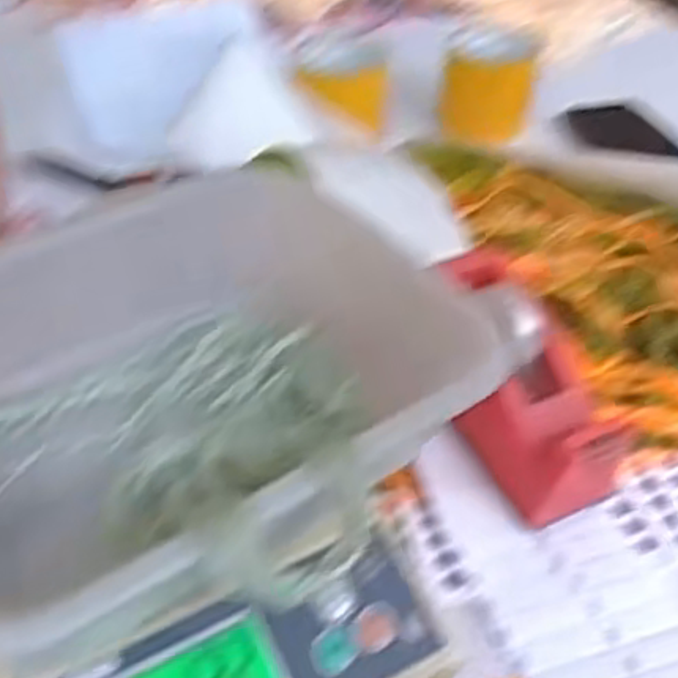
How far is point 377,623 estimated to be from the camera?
0.46 metres

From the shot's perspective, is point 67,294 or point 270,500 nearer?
point 270,500

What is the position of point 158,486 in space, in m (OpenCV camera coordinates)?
(-0.081, 0.066, 0.440)

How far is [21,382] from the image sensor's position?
1.565 ft

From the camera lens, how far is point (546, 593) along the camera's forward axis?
1.711 ft

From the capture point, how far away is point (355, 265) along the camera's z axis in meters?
0.51

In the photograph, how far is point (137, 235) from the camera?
0.51 meters

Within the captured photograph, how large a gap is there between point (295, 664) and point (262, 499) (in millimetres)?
105

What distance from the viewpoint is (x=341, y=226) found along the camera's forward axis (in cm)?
51.2

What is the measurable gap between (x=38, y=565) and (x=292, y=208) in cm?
22.3

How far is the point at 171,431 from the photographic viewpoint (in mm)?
469

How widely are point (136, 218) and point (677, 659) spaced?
1.150 ft

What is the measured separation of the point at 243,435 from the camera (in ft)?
1.51

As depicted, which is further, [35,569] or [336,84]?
[336,84]

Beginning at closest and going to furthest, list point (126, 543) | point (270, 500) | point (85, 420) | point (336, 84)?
point (270, 500) → point (126, 543) → point (85, 420) → point (336, 84)

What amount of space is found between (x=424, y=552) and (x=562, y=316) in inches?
7.34

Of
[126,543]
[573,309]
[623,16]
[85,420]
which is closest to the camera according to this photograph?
[126,543]

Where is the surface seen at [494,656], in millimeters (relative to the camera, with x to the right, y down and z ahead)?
(75, 155, 487)

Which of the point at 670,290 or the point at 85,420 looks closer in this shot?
the point at 85,420

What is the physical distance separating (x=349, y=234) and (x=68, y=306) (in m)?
0.15

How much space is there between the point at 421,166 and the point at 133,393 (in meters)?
0.29

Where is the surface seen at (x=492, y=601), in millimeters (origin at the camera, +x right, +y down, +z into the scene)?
(78, 135, 513)

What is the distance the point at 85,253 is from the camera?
1.634 feet
